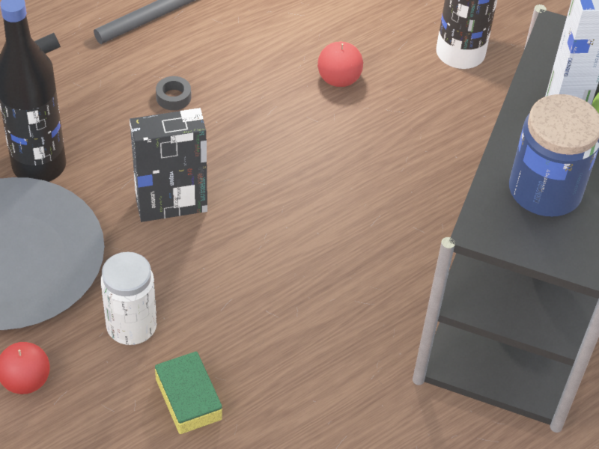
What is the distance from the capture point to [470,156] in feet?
6.343

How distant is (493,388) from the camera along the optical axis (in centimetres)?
167.9

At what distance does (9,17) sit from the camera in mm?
1652

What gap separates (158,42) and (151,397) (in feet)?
2.053

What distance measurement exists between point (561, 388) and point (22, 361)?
2.183 ft

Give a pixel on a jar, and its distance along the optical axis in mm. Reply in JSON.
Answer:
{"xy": [555, 155], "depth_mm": 1421}

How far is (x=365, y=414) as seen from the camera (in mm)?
1663

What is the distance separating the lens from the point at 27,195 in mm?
1837

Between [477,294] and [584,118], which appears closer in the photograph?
[584,118]

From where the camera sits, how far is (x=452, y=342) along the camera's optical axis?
1719mm

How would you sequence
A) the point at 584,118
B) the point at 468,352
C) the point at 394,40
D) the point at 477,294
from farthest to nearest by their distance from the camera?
the point at 394,40
the point at 468,352
the point at 477,294
the point at 584,118

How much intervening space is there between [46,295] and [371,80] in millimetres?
601

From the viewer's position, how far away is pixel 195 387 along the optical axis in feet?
5.376

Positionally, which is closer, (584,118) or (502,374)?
(584,118)

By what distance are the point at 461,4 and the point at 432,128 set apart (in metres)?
0.184

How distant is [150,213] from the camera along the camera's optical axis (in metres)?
1.822

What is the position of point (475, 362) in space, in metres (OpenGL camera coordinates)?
(0.222, -0.175, -1.701)

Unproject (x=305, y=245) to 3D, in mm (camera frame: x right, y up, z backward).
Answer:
(8, -28, -1821)
